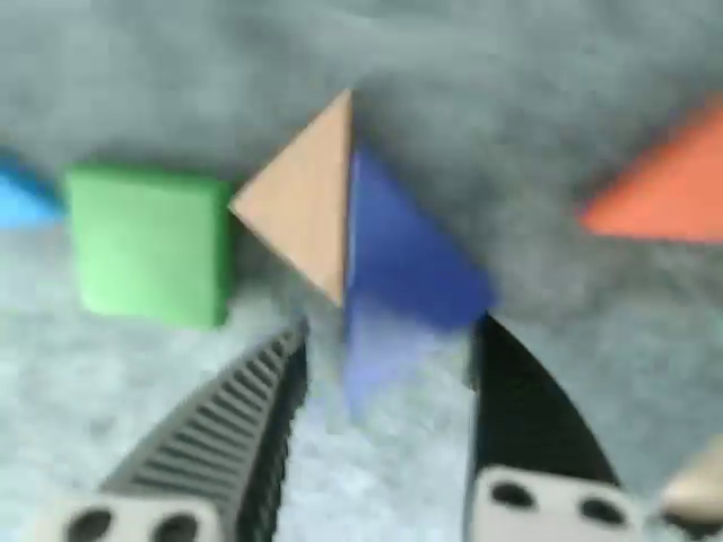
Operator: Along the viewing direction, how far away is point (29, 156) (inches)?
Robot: Somewhere near 4.4in.
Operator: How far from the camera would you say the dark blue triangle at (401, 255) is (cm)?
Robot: Approximately 11.3cm.
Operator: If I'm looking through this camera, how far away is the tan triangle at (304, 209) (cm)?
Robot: 10.9cm or so.
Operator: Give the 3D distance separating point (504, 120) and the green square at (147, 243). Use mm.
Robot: approx 79mm
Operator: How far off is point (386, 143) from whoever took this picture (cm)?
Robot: Point (386, 143) sits about 10.7cm away.
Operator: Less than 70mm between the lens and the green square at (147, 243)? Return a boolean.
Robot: false
